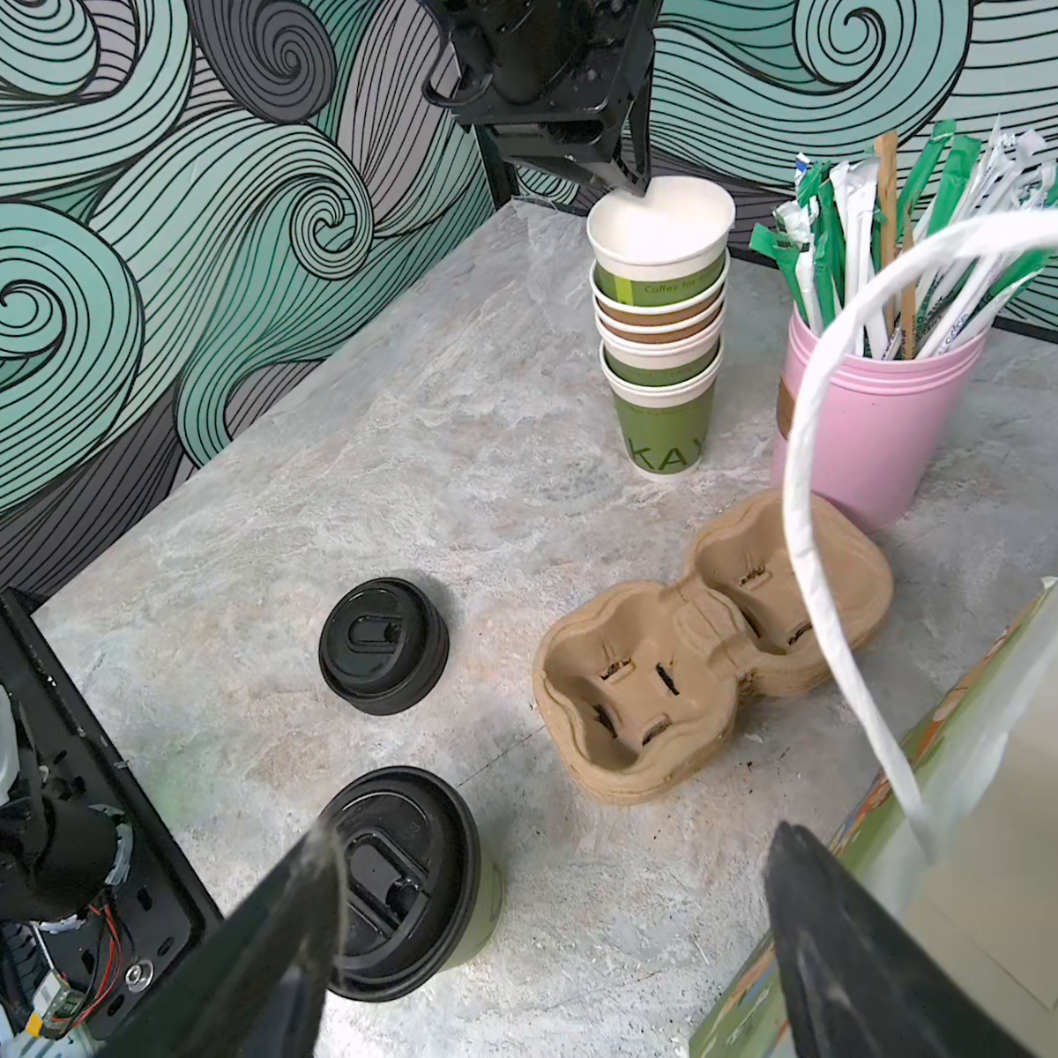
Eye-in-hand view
Q: Which is the more distant of the black sip lid at column 382, row 637 and the cup at column 659, row 233?
A: black sip lid
Q: From this photo, how wide is the cup at column 659, row 233 in centimetres?
A: 7.9
